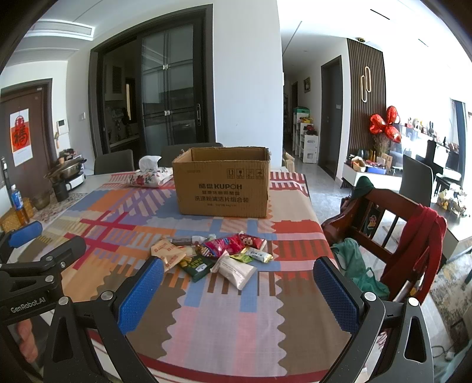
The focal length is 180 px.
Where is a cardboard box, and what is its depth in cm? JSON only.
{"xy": [217, 181], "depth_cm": 41.8}
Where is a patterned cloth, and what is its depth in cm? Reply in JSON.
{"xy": [205, 330], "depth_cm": 20.5}
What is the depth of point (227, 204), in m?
0.446
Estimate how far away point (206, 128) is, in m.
1.594
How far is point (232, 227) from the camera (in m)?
0.426
